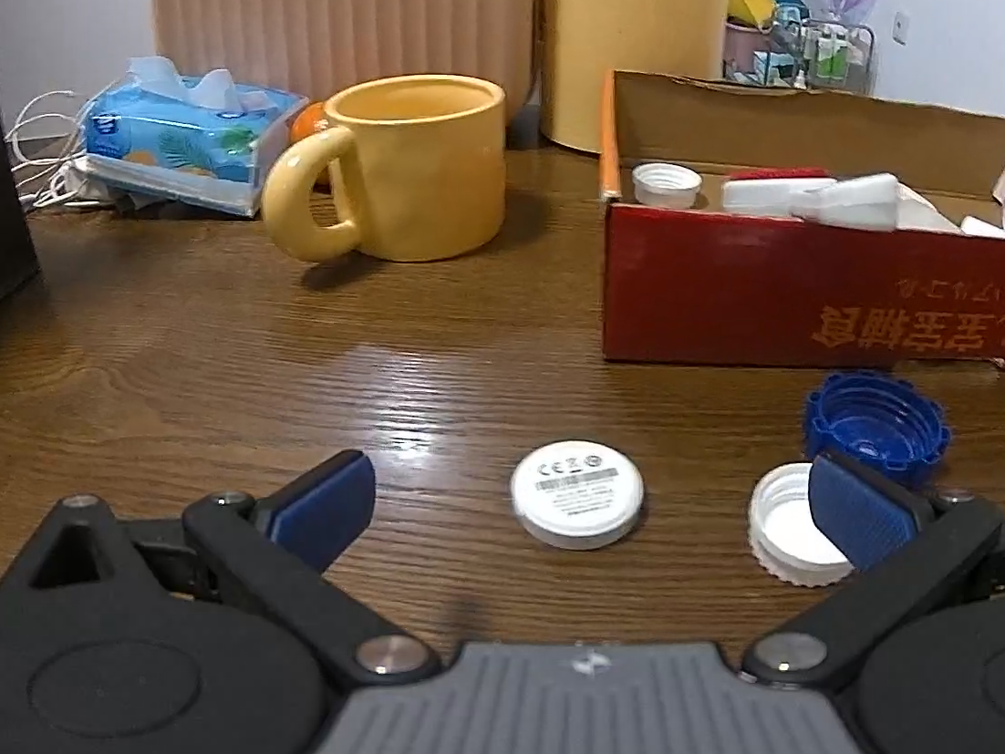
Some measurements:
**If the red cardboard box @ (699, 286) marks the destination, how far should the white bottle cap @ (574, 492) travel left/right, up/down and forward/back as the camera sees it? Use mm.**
46 right, then 64 up, then 52 forward

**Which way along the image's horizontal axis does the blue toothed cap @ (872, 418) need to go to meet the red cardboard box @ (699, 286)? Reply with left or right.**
left

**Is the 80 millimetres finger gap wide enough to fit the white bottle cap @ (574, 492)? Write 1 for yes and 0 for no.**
1

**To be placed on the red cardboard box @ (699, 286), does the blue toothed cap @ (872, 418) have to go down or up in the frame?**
up

